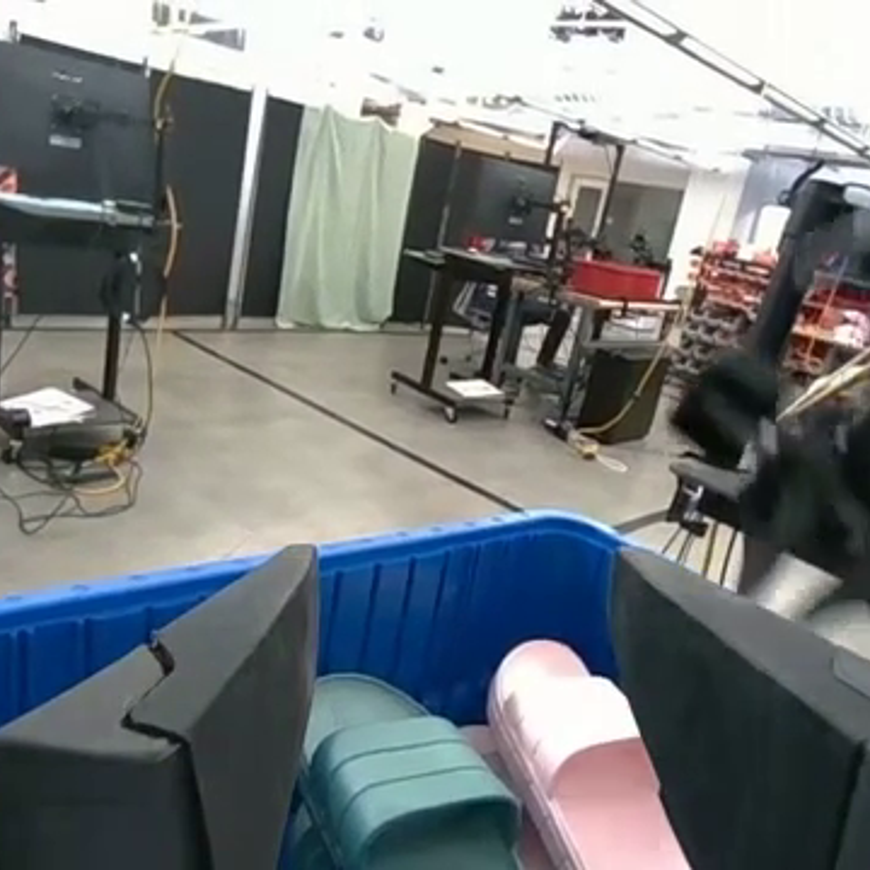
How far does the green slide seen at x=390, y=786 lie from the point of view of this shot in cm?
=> 41.4 cm.
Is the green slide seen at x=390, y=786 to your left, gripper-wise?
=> Yes.
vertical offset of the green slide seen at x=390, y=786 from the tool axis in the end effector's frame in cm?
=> 25.7 cm down.
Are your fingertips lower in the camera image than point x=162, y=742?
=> No.
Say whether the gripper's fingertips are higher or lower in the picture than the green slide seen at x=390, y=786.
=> Higher.
